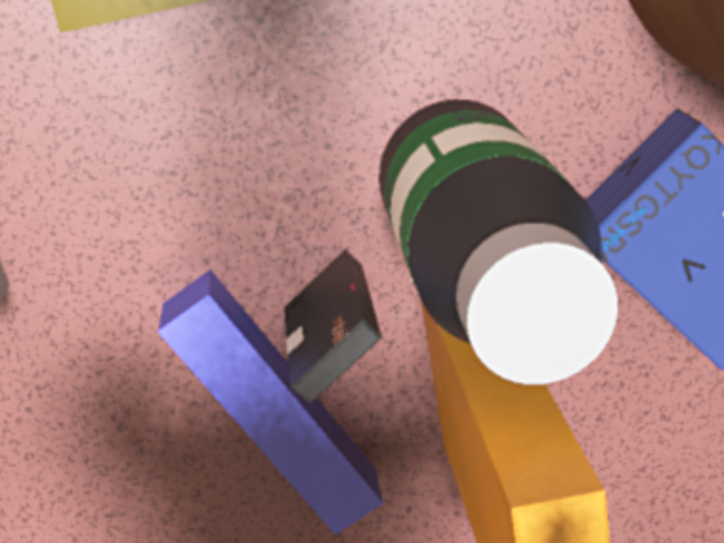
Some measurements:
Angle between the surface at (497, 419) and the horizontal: 90 degrees
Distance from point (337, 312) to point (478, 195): 6.5 cm
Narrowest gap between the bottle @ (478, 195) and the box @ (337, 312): 1.5 cm
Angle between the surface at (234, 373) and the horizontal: 0 degrees
